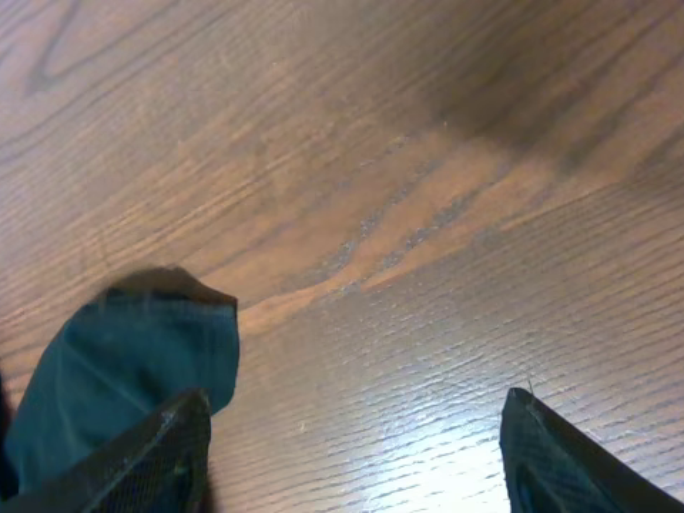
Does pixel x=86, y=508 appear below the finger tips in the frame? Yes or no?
Yes
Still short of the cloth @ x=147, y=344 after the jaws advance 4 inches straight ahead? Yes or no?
Yes
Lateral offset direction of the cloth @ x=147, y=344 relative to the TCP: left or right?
left
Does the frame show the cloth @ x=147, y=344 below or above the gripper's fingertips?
Above
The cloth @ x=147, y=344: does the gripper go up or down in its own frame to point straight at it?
Down
